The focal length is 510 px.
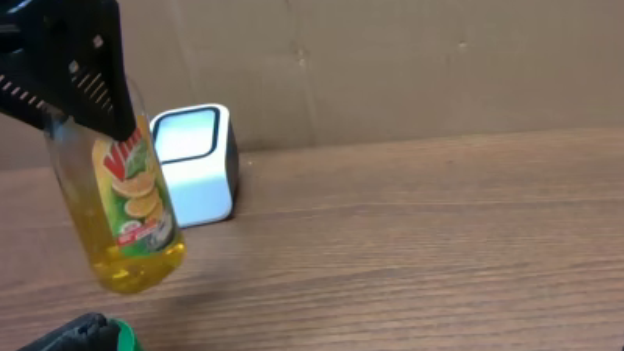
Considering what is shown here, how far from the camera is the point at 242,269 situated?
452 mm

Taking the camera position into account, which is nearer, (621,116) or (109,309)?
(109,309)

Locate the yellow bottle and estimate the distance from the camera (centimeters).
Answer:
[130,212], 32.4 centimeters

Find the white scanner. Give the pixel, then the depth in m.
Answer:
(192, 163), 0.519 m

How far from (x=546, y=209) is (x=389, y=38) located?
0.873 feet

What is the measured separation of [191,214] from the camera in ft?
1.727

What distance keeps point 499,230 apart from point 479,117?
0.210 m

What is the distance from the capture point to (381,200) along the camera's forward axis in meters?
0.509

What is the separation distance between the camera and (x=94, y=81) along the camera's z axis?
0.277 m

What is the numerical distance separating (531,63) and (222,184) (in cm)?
36.5

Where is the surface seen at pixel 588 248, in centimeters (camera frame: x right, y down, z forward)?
(22.0, 5.9, 37.8)

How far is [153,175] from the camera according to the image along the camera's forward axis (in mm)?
333

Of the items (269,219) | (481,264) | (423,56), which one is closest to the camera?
(481,264)

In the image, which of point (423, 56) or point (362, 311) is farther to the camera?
point (423, 56)

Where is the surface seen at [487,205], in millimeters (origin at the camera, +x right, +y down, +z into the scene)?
(166, 28, 461)

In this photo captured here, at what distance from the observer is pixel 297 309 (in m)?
0.389

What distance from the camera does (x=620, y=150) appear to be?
50.1 cm

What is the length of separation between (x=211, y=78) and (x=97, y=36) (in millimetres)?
389

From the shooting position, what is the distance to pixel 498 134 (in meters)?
0.592
